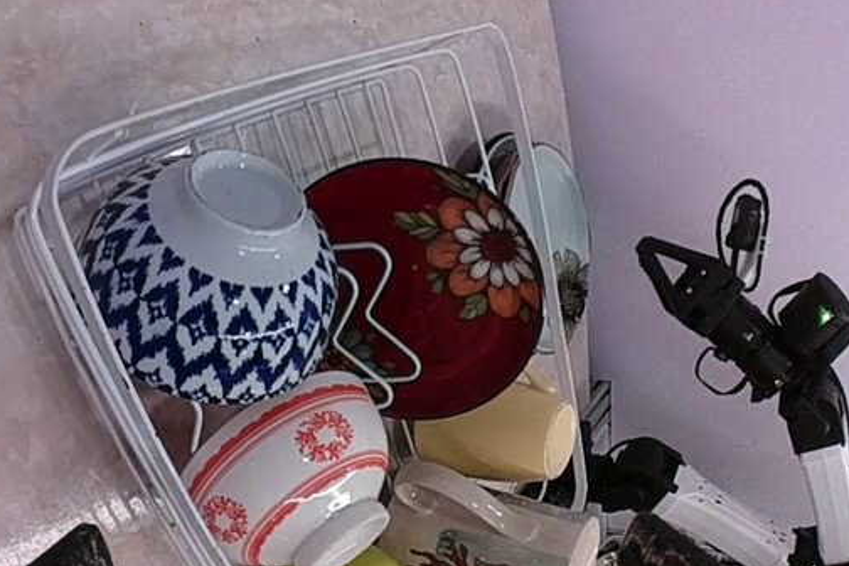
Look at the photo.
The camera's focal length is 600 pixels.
1. With sorted(objs, key=lambda o: o.x), would the red-white bowl at (x=285, y=482) appear after or before a detection at the image's centre column?
before
2. Holding the gripper still, which way must the yellow cup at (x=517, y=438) be shifted, right or left as the camera sees it, to end up at the gripper?
left
